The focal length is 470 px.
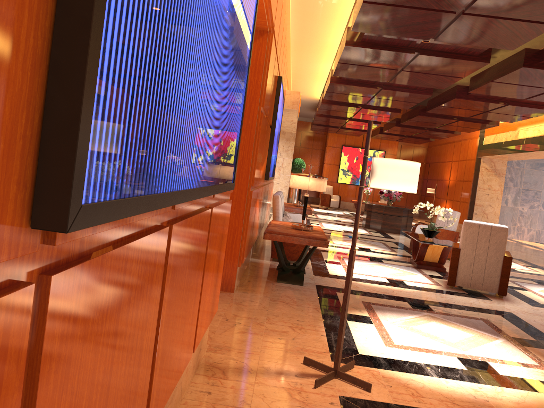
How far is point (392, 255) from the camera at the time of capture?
876 cm

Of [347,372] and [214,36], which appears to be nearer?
[214,36]

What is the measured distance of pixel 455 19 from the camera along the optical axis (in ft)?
18.1

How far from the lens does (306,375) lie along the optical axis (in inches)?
118

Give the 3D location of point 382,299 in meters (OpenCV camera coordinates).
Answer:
(1.23, 1.28, 5.26)

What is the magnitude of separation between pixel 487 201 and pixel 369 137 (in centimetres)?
1546

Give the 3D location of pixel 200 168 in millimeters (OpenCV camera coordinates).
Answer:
(-252, -60, 1659)

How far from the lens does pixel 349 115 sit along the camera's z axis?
1438 centimetres

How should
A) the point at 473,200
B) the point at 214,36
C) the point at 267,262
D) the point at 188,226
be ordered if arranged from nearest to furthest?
the point at 214,36 < the point at 188,226 < the point at 267,262 < the point at 473,200

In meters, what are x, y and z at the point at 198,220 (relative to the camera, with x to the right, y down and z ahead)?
(-0.32, 0.15, 2.03)

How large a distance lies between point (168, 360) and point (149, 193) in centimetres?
97

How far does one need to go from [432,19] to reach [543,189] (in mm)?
13817

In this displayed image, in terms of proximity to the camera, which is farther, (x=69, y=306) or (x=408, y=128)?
(x=408, y=128)

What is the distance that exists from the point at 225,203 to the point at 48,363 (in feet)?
6.67

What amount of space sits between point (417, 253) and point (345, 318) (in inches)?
219

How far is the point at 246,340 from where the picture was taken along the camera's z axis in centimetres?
347

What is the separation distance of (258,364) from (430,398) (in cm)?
108

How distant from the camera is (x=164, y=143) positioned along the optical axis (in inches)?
45.8

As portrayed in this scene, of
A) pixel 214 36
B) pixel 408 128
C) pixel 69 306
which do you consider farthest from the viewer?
pixel 408 128

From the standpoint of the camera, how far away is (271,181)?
9586 millimetres

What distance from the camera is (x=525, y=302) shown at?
6.15 m

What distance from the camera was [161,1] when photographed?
1001 mm

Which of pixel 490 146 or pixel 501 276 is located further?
pixel 490 146
